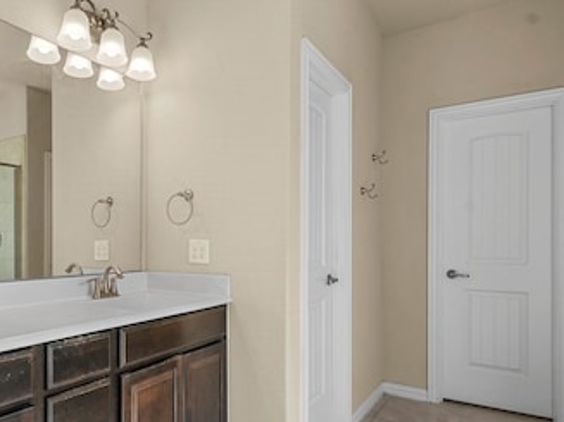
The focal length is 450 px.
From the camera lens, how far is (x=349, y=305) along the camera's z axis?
2.83 meters

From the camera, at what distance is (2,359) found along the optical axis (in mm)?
1071

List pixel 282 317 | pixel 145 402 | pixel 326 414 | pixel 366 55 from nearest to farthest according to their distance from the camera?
pixel 145 402
pixel 282 317
pixel 326 414
pixel 366 55

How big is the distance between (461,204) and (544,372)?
3.87 feet

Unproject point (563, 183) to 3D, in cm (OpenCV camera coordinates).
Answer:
(163, -15, 324)

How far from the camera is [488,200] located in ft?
11.3

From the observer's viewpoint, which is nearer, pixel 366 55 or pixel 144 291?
pixel 144 291

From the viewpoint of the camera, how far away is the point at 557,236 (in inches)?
128

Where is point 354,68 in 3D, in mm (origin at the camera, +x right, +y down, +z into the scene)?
(400, -870, 3035)

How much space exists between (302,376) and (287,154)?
3.42 ft

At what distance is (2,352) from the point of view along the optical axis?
3.53 feet

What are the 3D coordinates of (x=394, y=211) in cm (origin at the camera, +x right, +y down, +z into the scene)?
(78, 1, 367)

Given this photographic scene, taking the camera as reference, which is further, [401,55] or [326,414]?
[401,55]

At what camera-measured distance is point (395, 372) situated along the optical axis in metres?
3.57

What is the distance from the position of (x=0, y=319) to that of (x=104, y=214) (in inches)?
34.3

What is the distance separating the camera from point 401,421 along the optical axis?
3.06 m

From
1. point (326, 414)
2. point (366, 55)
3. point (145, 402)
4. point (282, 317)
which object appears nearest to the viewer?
point (145, 402)

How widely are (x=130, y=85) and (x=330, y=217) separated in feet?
4.54

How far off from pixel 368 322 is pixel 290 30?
6.51ft

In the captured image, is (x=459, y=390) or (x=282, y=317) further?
(x=459, y=390)

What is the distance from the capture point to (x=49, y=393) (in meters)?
1.21

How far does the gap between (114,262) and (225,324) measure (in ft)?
2.14

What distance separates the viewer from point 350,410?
110 inches
